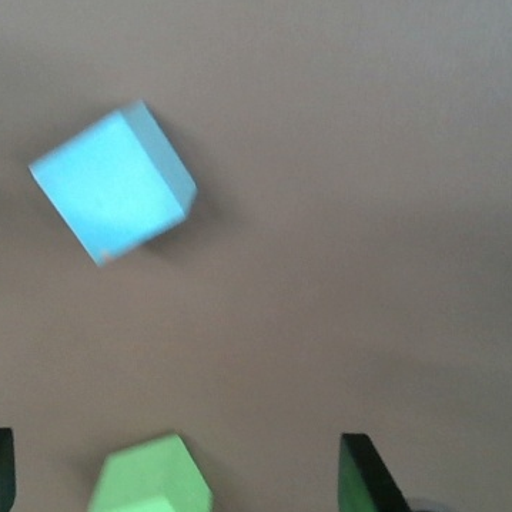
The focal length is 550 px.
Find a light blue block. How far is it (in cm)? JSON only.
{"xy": [111, 181], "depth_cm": 28.4}
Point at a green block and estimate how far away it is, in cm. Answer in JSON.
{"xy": [150, 507], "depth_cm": 34.8}
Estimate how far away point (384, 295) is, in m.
0.356
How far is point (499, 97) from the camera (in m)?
0.307
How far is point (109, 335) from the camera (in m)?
0.384
